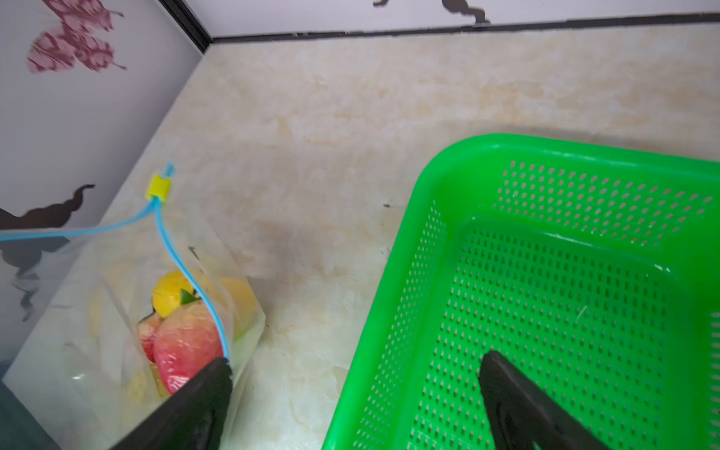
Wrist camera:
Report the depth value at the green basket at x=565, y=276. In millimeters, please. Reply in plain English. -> The range from the camera to the green basket at x=565, y=276 is 266 millimeters.
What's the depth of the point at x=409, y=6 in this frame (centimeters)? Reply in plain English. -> The camera is separated from the point at x=409, y=6 by 44.8 centimeters.
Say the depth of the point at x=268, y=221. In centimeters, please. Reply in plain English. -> The point at x=268, y=221 is at a depth of 39.4 centimeters.
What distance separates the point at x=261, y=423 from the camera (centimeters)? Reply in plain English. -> The point at x=261, y=423 lies at roughly 30.4 centimeters from the camera.
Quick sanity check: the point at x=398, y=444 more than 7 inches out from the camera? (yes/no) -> Yes.
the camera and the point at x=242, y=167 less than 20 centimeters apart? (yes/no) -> No.
